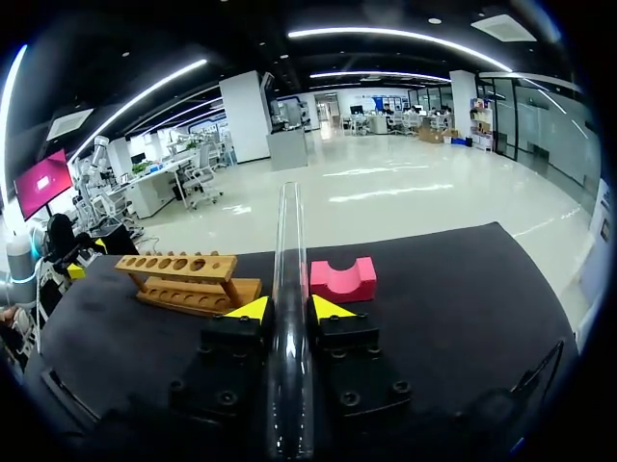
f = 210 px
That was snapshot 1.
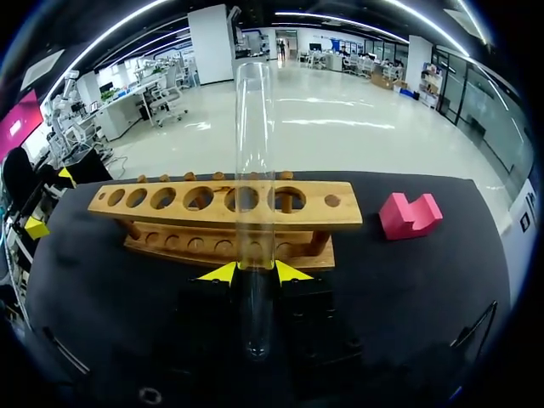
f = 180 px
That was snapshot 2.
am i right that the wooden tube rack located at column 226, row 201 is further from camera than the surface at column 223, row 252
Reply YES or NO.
NO
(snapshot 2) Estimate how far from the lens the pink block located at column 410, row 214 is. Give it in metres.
0.14
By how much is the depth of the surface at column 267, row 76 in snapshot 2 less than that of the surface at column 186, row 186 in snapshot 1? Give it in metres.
2.71
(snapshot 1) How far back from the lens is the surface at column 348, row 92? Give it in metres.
5.20
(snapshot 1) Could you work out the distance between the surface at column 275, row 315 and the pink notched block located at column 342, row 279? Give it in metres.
0.16
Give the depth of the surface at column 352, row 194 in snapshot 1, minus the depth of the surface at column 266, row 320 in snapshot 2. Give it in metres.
2.34
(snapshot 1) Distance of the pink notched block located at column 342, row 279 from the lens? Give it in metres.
0.24
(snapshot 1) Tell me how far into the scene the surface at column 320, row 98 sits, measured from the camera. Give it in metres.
5.31
